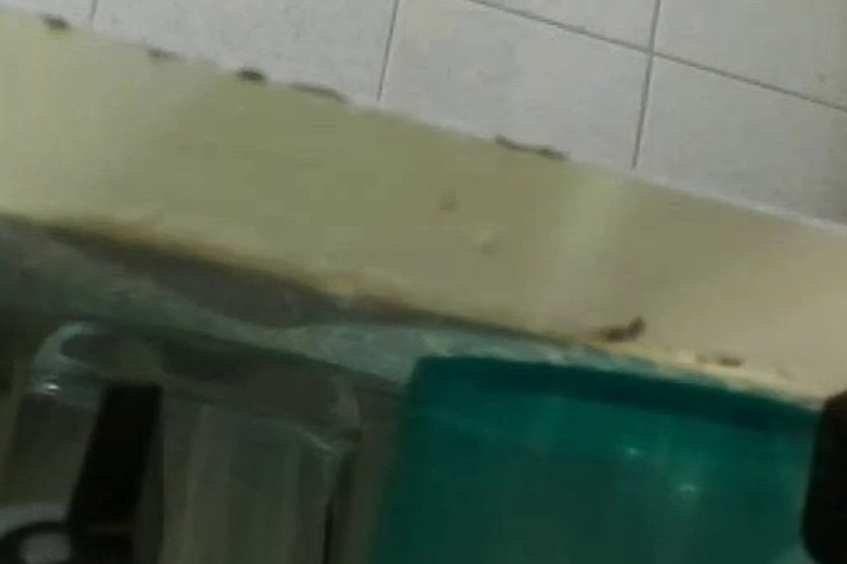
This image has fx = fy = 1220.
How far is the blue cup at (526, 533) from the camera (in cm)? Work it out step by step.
True size ≈ 5.9 cm
Opposite edges: (370, 533), (799, 533)
Apparent size = 799 - 370 = 429 px
Depth = focal length · true size / apparent size = 1220 · 5.9 / 429 = 16.8 cm
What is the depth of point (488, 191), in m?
0.14
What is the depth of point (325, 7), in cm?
45.9
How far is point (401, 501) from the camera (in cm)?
17.8
